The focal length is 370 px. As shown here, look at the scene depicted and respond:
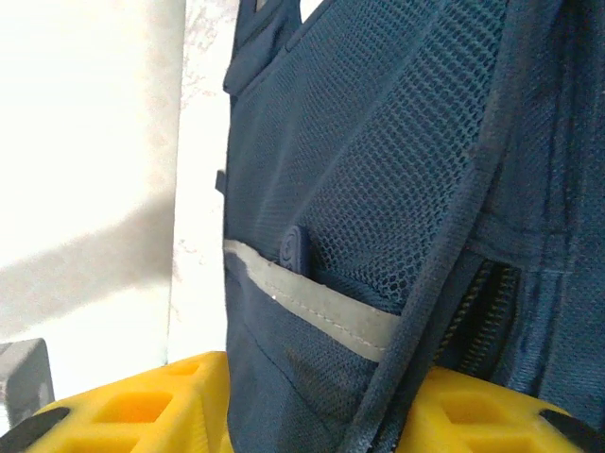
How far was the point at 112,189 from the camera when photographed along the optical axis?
58.7 cm

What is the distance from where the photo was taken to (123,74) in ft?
1.918

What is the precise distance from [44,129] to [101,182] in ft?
0.333

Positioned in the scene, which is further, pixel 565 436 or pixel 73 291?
pixel 73 291

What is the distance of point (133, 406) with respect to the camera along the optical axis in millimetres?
72

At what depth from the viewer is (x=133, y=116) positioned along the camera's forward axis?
60.0cm

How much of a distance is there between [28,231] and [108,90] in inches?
9.49

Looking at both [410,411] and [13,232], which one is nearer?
[410,411]

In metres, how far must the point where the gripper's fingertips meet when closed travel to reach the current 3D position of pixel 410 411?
0.032

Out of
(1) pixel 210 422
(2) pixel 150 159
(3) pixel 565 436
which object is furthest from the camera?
(2) pixel 150 159

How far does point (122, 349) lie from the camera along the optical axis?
0.614 metres

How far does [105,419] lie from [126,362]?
64.4 cm

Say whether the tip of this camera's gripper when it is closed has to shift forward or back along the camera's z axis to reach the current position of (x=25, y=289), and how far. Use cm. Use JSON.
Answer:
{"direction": "forward", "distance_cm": 42.6}

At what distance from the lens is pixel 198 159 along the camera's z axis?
519mm

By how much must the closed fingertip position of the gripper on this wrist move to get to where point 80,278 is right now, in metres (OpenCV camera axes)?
(-0.340, 0.040, 0.472)

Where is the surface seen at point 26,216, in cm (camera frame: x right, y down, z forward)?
(-38.4, -1.8, 51.4)

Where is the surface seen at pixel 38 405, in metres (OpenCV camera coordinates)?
(-0.098, 0.066, 0.137)

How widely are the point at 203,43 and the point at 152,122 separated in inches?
6.78

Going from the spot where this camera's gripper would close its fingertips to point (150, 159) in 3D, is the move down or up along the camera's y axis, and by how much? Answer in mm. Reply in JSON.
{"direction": "up", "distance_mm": 153}

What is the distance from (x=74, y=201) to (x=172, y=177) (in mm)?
158

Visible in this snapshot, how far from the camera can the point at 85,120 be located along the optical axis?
555 mm

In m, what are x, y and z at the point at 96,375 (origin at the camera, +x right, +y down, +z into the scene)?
(-0.329, 0.234, 0.591)

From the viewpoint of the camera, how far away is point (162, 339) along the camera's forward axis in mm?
659

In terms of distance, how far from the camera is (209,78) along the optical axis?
1.646 ft

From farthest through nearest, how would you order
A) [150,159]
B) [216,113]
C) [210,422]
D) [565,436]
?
[150,159] > [216,113] > [210,422] > [565,436]

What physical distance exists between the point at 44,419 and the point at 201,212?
0.463m

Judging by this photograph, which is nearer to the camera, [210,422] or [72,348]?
[210,422]
